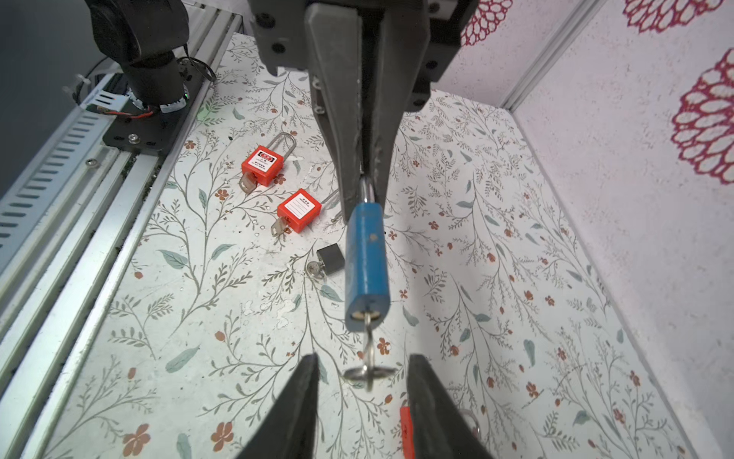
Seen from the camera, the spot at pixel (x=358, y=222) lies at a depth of 9.3 centimetres.
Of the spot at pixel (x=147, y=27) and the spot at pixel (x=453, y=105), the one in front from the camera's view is the spot at pixel (x=147, y=27).
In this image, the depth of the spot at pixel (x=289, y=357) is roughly 26.7 centimetres.
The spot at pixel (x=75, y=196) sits 28.4 centimetres from the camera.
